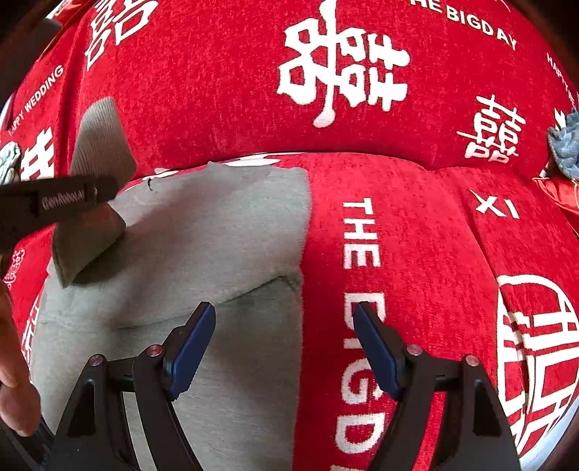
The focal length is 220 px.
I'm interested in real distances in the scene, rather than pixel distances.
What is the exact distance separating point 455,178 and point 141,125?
1.822ft

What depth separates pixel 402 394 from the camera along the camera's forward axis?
0.054 metres

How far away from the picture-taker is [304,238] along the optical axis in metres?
0.195

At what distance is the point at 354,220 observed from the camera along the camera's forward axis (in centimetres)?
22.4

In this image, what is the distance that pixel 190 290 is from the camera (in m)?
0.181

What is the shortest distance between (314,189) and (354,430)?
0.828 feet

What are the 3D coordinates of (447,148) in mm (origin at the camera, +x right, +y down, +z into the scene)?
(293, -178, 291)

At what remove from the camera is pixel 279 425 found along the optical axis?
110 millimetres

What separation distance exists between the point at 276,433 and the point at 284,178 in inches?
10.26

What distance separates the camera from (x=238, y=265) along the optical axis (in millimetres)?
191

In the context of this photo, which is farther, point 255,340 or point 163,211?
point 163,211

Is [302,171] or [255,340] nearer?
[255,340]

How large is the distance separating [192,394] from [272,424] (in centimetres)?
6.2

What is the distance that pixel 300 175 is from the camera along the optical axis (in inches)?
10.35

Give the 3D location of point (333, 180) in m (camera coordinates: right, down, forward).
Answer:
(0.064, -0.087, 0.278)

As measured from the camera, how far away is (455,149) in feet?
0.944

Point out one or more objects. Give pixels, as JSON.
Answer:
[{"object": "shiny red cushion", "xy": [557, 192]}, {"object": "blue-grey cloth", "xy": [566, 145]}]

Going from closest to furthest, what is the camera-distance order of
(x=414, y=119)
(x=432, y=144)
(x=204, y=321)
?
1. (x=204, y=321)
2. (x=414, y=119)
3. (x=432, y=144)
